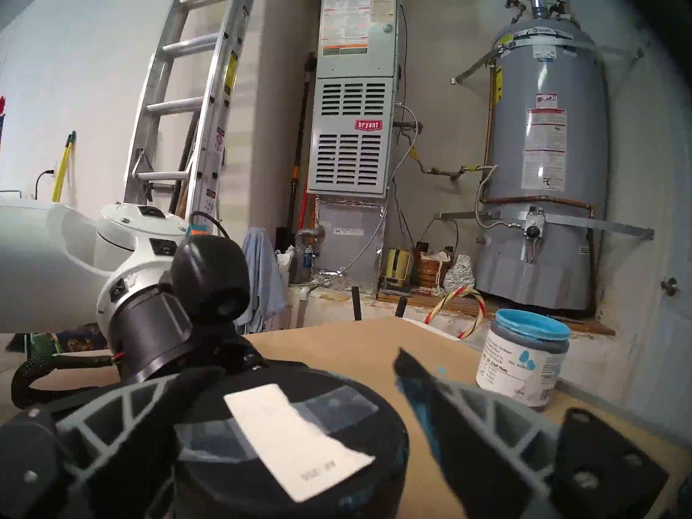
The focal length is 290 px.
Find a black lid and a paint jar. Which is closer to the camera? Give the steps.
Black lid: at (237, 501), depth ≈ 6.4 cm
Paint jar: at (527, 345), depth ≈ 22.8 cm
Comparison: 6.4 < 22.8
Closer to the camera: black lid
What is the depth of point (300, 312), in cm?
142.4
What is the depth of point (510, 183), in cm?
127.7
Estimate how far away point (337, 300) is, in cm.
135.4
